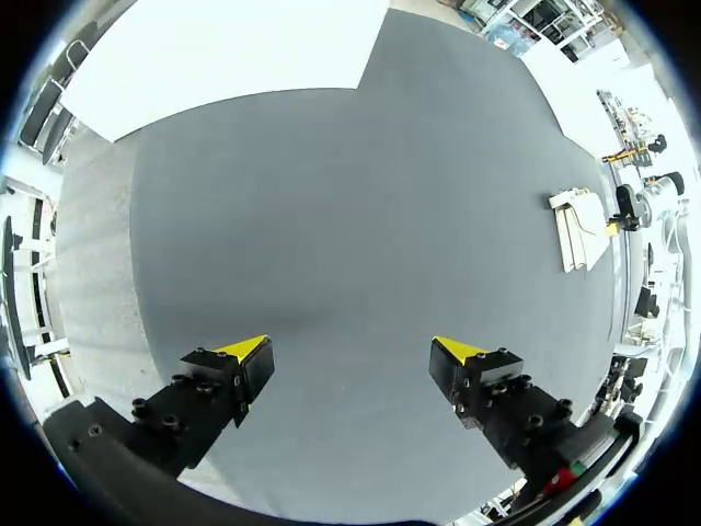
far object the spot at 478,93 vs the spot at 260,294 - The spot at 478,93.
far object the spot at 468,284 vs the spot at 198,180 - The spot at 468,284.
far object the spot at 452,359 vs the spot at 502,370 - The spot at 452,359.
